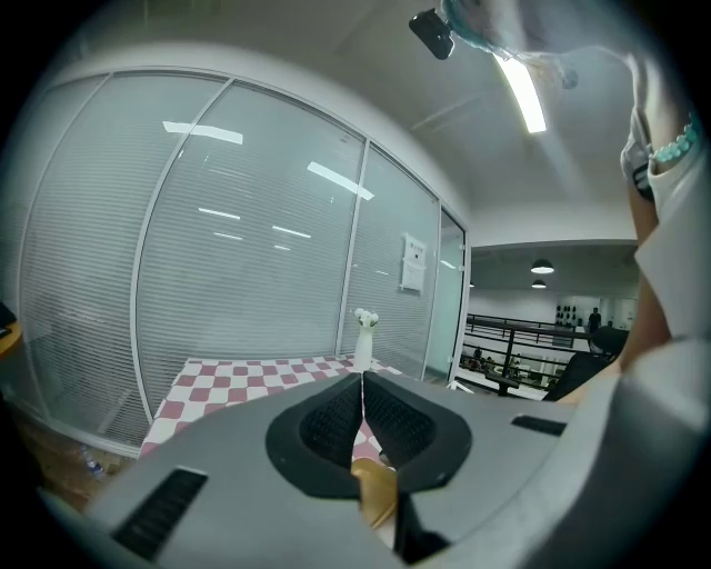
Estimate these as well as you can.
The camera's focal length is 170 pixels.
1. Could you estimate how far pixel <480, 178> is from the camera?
7.1 ft.
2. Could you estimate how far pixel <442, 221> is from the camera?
6.0 ft.
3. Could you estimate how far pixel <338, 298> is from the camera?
3.3 ft.
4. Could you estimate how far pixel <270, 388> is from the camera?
1.7 ft.
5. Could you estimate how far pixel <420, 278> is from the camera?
4.9 ft.
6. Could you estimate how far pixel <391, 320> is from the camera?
4.3 ft.
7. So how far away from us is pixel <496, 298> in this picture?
11.8 ft.
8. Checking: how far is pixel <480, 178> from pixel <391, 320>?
9.5 ft.
